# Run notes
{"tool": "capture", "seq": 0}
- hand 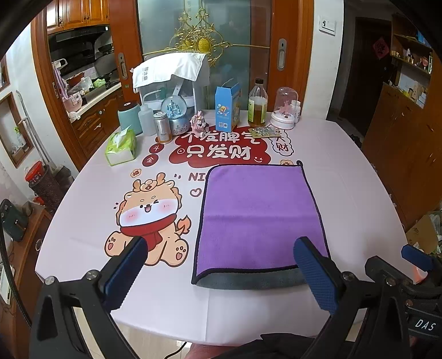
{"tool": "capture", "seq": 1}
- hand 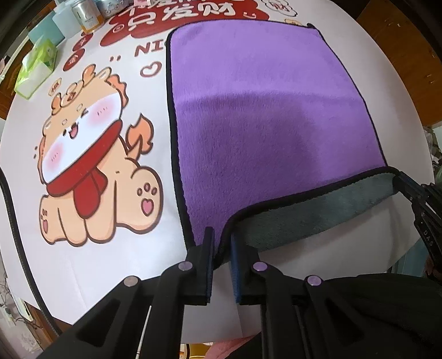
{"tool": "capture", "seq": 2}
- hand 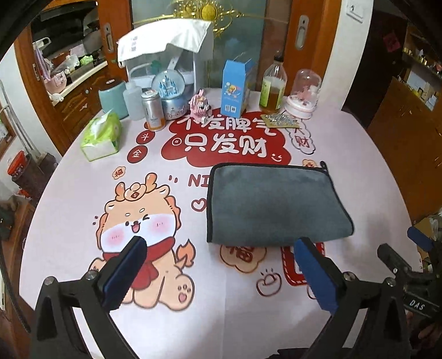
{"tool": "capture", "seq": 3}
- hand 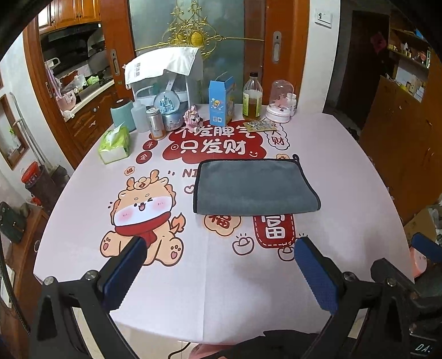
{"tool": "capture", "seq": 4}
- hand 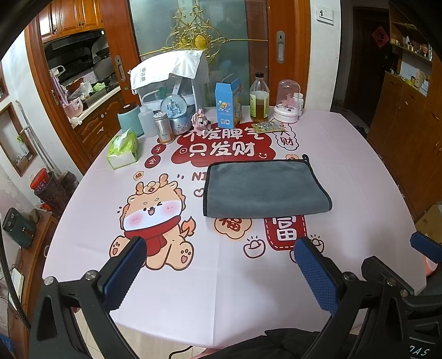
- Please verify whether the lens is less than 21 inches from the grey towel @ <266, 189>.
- yes
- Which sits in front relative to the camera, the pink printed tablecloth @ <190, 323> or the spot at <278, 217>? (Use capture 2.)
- The pink printed tablecloth @ <190, 323> is the nearer one.
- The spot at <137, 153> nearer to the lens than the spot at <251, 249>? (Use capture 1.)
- no
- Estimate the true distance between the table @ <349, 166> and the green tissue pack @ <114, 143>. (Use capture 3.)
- It's about 31.9 inches.
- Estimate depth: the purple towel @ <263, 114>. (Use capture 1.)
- It's 7.0 inches away.
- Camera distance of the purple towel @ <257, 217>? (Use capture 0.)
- The purple towel @ <257, 217> sits about 15.4 inches away.
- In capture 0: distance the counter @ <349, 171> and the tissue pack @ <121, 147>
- That's roughly 31.4 inches.
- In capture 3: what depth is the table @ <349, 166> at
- Estimated at 19.7 inches.
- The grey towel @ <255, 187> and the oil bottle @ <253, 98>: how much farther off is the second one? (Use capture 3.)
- Something like 6.9 inches.
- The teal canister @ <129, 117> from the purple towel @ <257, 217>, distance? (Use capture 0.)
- Somewhere around 23.9 inches.
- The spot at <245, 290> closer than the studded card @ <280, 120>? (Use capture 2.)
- yes
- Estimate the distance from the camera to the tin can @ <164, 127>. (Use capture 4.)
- The tin can @ <164, 127> sits about 22.4 inches away.
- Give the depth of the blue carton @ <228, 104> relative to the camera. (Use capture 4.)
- 22.6 inches or so.
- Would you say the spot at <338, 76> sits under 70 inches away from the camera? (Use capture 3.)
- no
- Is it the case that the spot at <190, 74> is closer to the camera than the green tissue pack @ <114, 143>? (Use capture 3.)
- no
